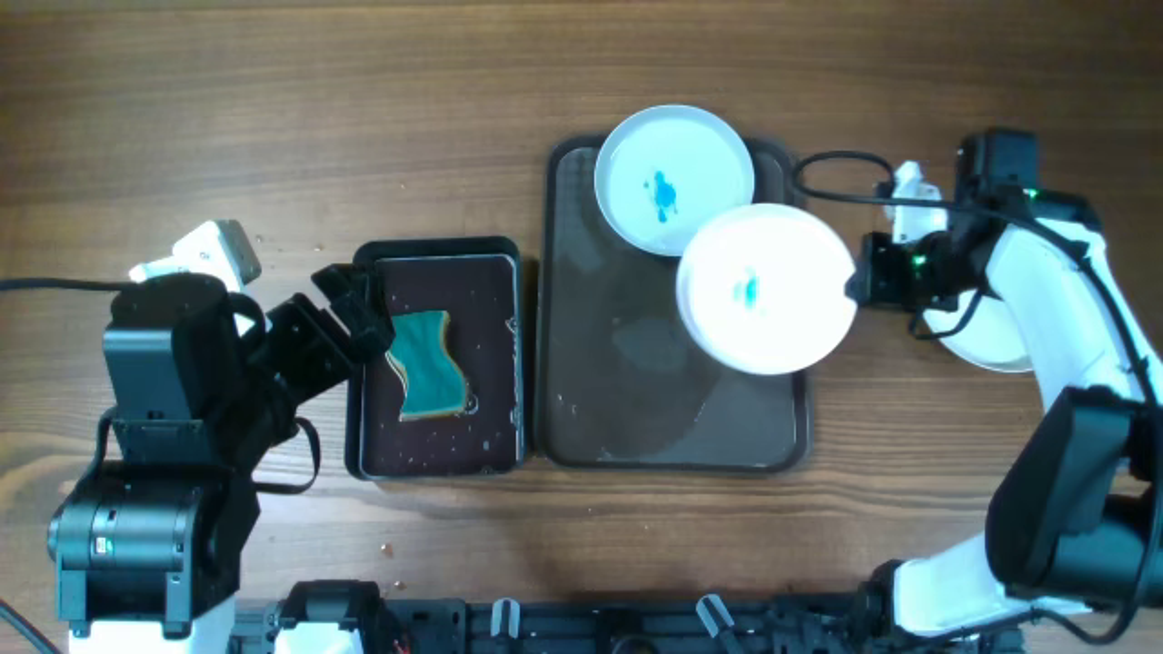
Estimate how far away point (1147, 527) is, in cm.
45.7
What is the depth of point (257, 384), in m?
0.499
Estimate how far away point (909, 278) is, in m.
0.745
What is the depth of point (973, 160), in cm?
69.8
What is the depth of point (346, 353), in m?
0.547
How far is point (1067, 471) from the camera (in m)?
0.441
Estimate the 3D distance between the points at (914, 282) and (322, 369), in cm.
51.1
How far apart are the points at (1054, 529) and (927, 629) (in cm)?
23.9
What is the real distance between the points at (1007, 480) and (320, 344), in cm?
43.4
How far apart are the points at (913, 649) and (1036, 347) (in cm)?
34.2
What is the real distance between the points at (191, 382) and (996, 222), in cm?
53.9
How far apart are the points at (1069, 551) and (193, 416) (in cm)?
47.3
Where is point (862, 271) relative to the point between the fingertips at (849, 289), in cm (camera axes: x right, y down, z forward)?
0.1, -1.7, -3.6
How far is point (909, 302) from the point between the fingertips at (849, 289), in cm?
10.3
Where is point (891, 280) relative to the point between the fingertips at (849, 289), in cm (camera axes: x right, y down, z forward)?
0.5, -0.4, -10.3
